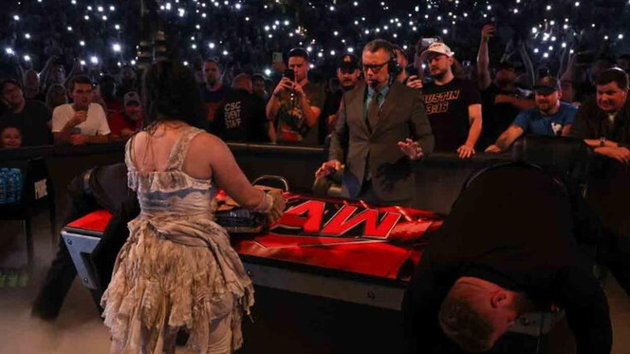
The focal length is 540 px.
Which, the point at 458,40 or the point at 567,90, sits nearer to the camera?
the point at 567,90

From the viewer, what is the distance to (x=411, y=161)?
11.8 feet

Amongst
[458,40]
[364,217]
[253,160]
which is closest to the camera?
[364,217]

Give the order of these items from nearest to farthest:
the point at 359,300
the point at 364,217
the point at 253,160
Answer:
the point at 359,300
the point at 364,217
the point at 253,160

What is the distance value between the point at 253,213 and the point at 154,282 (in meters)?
0.65

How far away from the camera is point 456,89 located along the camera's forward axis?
4.31 metres

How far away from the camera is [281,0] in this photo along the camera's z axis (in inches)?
915

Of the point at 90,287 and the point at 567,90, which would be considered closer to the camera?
the point at 90,287

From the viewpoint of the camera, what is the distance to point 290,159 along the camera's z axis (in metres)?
4.71

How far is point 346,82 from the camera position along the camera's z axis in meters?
4.70

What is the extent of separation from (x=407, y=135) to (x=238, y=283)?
1666mm

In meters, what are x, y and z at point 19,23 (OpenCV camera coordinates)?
(-8.02, -4.17, 15.01)

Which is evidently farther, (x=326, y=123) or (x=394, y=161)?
(x=326, y=123)

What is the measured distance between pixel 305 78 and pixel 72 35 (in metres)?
12.3

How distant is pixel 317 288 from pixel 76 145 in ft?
11.4

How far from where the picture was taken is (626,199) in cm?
361

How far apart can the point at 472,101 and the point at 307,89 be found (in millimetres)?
1534

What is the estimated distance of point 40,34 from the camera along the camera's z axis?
1438cm

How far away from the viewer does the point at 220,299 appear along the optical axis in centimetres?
230

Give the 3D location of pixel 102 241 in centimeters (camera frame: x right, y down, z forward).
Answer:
(-109, 33, 284)

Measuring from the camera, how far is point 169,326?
230 cm

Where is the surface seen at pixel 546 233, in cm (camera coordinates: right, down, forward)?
(76, 19, 178)

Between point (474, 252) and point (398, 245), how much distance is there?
2.70 feet
